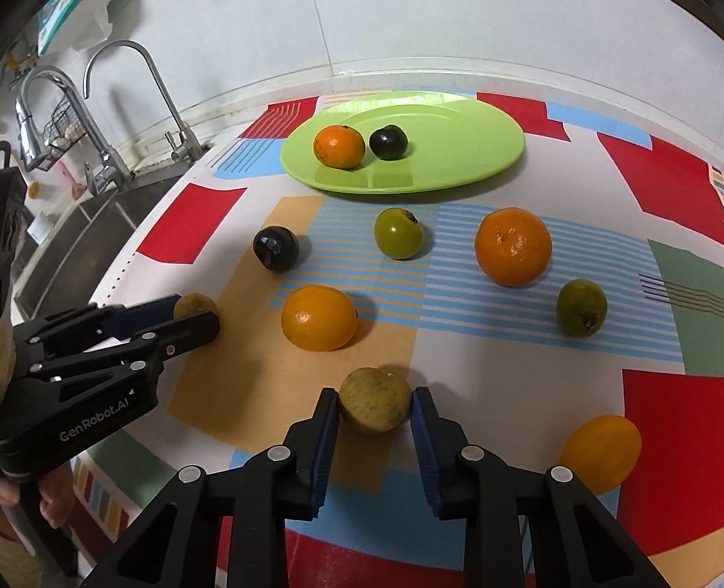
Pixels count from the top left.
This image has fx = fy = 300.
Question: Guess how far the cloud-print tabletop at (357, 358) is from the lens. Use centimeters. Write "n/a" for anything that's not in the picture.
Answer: n/a

